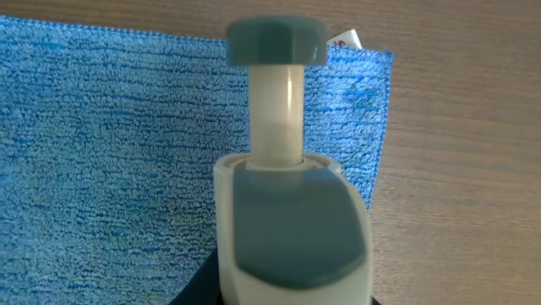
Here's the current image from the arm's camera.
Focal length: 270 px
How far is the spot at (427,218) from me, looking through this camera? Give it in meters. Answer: 0.150 m.
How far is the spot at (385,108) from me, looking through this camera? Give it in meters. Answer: 0.136 m.
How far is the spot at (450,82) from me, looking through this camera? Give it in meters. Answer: 0.145 m.
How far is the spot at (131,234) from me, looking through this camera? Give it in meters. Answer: 0.135 m.
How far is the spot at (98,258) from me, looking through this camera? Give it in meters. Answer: 0.135 m.
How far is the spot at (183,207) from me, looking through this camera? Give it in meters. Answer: 0.136 m.
